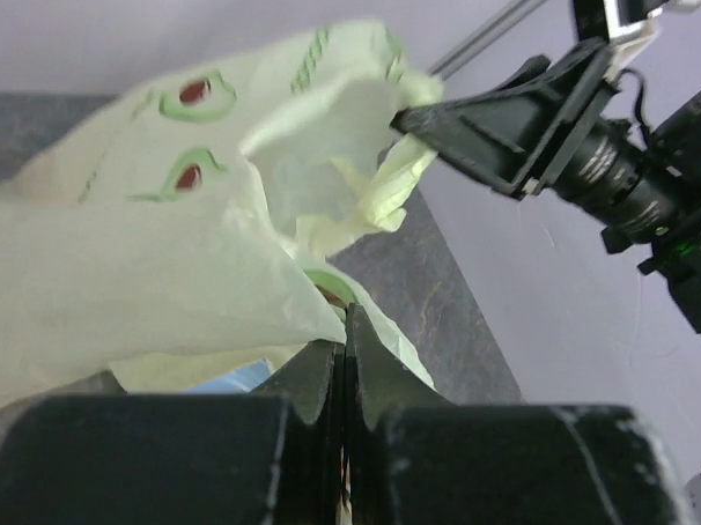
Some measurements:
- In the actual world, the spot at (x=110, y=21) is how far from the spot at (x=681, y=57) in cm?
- 73.6 centimetres
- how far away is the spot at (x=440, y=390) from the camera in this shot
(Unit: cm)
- 70.0 centimetres
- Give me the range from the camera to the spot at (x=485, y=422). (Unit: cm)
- 3.2 centimetres
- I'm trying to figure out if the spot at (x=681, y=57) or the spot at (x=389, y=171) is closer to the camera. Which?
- the spot at (x=389, y=171)
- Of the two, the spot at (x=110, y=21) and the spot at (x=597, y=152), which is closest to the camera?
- the spot at (x=597, y=152)
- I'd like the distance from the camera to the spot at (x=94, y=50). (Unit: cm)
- 43.7 centimetres
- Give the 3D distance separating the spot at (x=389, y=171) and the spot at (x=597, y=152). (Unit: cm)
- 13.6 centimetres
